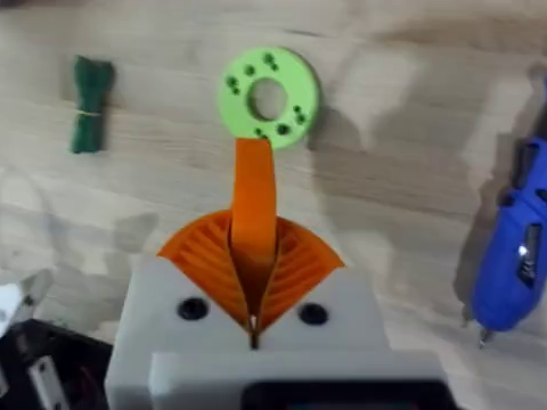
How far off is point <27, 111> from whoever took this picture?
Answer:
Approximately 17.6 in.
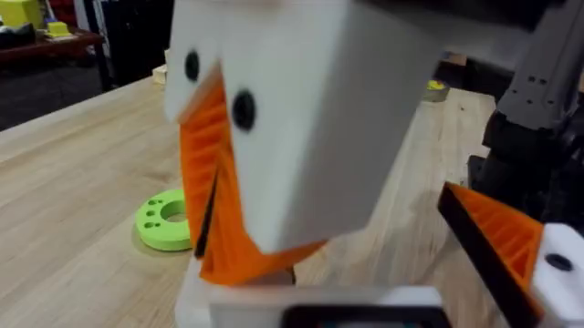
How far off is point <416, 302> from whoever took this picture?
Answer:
Approximately 3.8 in.
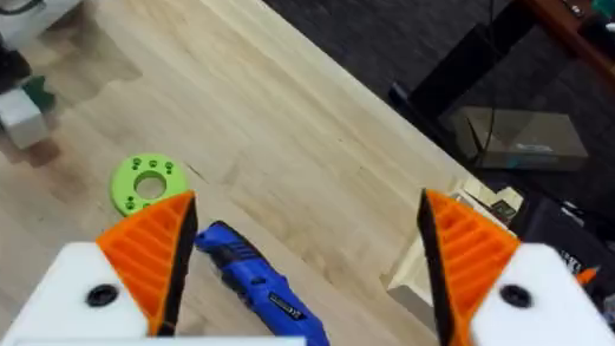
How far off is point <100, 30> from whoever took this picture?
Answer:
Approximately 24.0 in.
